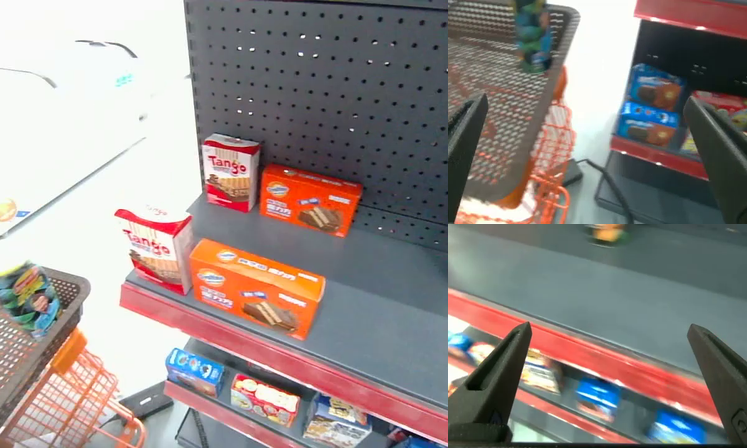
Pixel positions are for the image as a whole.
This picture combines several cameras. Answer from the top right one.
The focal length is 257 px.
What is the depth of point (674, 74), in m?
0.696
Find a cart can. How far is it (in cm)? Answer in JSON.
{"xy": [530, 22], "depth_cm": 35.5}
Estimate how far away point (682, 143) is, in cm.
64.4
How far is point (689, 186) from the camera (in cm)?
94.8
